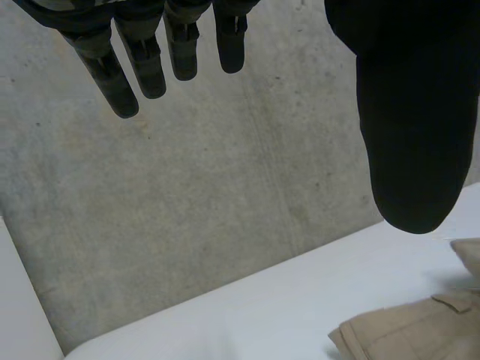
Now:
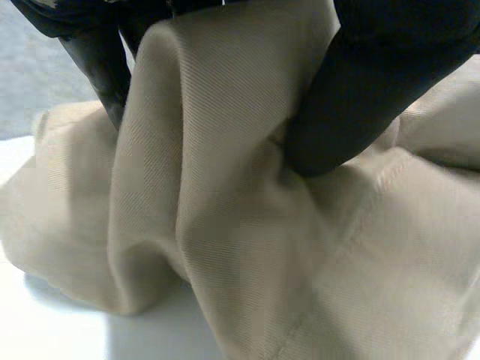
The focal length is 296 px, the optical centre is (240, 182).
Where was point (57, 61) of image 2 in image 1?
[253, 220]
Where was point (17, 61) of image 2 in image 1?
[227, 225]
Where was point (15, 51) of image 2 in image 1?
[226, 218]
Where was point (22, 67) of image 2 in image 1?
[230, 229]
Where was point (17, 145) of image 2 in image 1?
[233, 295]
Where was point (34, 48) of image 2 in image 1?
[239, 213]
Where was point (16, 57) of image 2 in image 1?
[227, 222]
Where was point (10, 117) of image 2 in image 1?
[220, 269]
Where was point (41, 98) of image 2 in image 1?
[242, 250]
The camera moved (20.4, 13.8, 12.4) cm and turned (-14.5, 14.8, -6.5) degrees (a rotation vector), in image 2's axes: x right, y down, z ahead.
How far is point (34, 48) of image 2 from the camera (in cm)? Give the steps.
In image 1: (239, 213)
Lens distortion: small
With the camera's turn undone = (239, 213) rotated by (14.5, -14.8, 6.5) degrees = (161, 132)
Parallax in x = 161 - 34 = 127 px
Pixels from centre = 161 - 240 = -79 px
Depth = (focal length * move right - pixels from centre * move ahead) / parallax = (296 * 20.4 - (-79) * 12.4) / 127 = (6038.4 - (-979.6)) / 127 = 7018 / 127 = 55.3 cm
